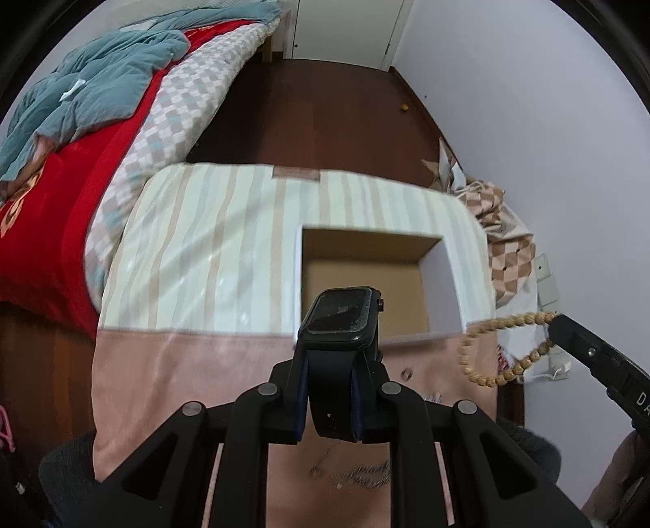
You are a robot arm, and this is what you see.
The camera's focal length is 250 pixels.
checking depth order, the surface at x=160, y=421 or the surface at x=268, y=76 nearer the camera?
A: the surface at x=160, y=421 B: the surface at x=268, y=76
=> A
Depth reading at the surface at x=455, y=94?
A: 21.6 centimeters B: 10.2 centimeters C: 96.1 centimeters D: 45.5 centimeters
=> C
Depth order question: does the surface at x=211, y=182 come after the surface at x=266, y=288 going away from the camera?
A: No B: Yes
=> B
Looking at this photo, is the surface at x=373, y=207 or the surface at x=346, y=282 farther from where the picture was taken?
A: the surface at x=346, y=282 B: the surface at x=373, y=207
=> B
